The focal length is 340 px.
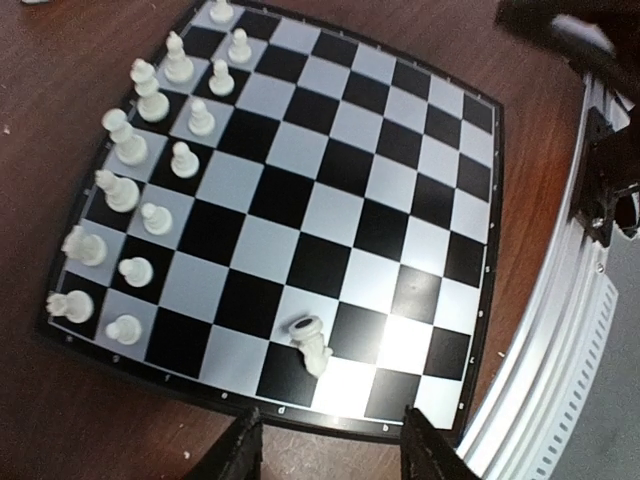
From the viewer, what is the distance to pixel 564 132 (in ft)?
0.98

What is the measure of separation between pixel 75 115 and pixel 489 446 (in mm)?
393

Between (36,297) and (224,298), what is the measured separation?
0.13m

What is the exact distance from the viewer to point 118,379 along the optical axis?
0.16 metres

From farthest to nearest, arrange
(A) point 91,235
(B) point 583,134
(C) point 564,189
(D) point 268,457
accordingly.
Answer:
(B) point 583,134
(C) point 564,189
(D) point 268,457
(A) point 91,235

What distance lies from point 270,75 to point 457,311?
0.652 feet

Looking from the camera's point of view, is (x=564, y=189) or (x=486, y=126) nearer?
(x=486, y=126)

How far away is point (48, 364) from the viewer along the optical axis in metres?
0.15

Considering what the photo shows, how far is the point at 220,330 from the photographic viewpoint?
168 mm

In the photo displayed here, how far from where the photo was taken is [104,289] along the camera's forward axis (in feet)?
0.51

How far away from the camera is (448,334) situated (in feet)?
0.65

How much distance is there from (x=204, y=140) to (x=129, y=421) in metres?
0.17

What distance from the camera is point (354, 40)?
8.94 inches

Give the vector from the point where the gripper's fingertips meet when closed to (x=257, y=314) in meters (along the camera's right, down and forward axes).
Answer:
(-0.039, -0.018, 0.081)

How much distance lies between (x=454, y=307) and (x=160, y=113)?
0.22 meters

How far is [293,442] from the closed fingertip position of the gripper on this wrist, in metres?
0.11

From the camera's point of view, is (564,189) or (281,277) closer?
(281,277)

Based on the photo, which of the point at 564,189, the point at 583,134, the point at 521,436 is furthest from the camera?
the point at 583,134

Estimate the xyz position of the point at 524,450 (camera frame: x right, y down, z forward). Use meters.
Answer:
(0.162, 0.166, 0.213)

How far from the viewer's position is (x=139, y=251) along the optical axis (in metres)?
0.17

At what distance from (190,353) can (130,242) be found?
69mm

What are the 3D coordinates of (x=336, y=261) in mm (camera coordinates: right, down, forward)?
(4, 7, 190)

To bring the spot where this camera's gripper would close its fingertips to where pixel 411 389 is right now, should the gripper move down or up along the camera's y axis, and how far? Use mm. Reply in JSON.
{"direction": "down", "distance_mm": 31}

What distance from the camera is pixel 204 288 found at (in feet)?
0.56

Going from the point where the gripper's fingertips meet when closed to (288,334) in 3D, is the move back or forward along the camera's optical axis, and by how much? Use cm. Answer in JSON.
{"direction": "forward", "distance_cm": 8.1}

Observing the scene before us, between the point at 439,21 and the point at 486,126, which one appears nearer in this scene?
the point at 486,126

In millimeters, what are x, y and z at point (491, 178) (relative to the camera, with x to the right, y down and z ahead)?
(124, -54, 232)
